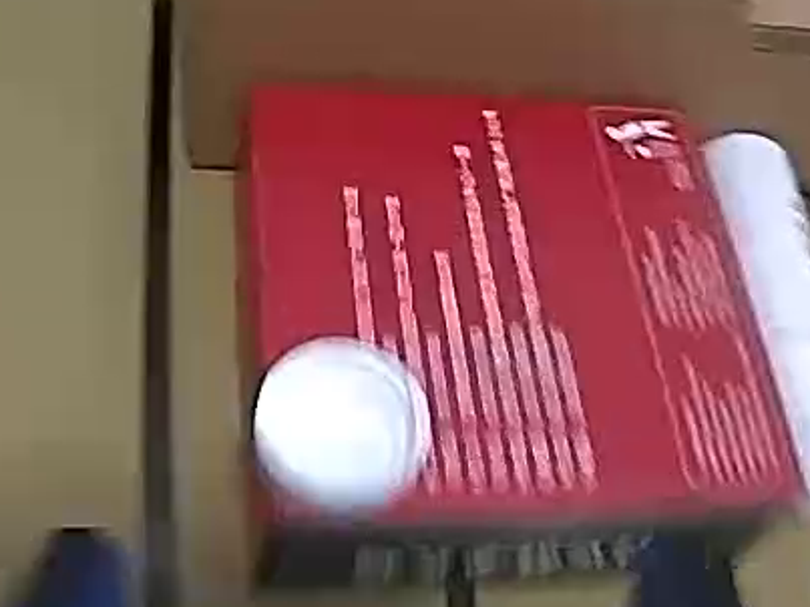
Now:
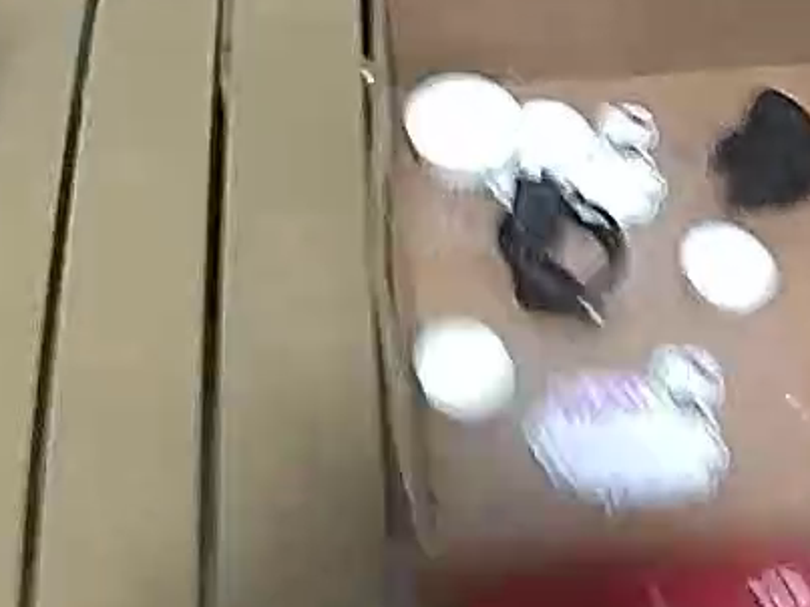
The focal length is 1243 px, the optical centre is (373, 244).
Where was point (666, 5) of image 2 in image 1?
out of view
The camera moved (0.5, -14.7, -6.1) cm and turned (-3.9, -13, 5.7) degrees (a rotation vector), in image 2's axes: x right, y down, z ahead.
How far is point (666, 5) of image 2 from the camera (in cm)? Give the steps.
In image 1: out of view, so can't triangulate
Depth by eye ≈ 43.7 cm
